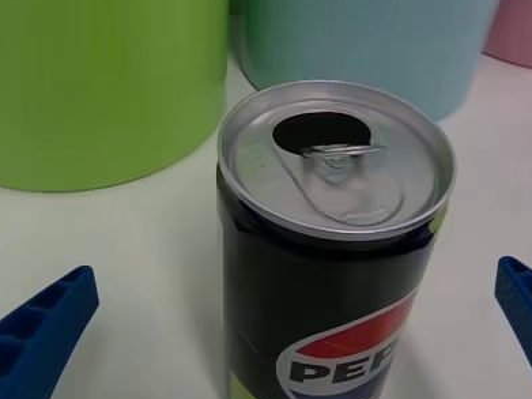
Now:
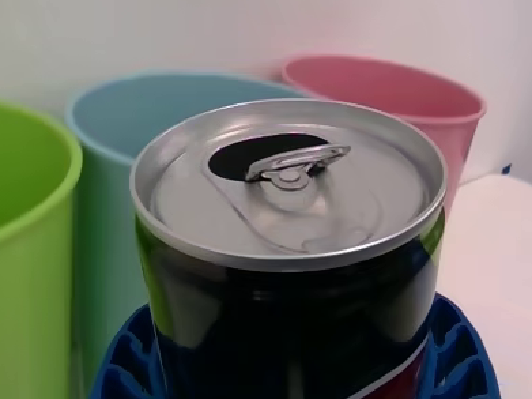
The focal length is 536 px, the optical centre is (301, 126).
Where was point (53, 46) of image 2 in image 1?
out of view
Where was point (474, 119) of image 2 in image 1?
out of view
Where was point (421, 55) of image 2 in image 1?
out of view
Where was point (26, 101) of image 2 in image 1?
out of view
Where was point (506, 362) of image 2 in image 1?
out of view
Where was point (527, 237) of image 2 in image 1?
out of view
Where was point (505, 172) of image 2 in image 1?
out of view
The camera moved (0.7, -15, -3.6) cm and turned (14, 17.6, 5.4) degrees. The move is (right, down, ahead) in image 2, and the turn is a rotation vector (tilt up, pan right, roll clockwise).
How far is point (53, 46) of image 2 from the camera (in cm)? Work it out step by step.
Same point in image 1: out of view, so can't triangulate
Depth ≈ 32.5 cm
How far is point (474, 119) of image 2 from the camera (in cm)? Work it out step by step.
Same point in image 1: out of view, so can't triangulate
Depth ≈ 38.0 cm
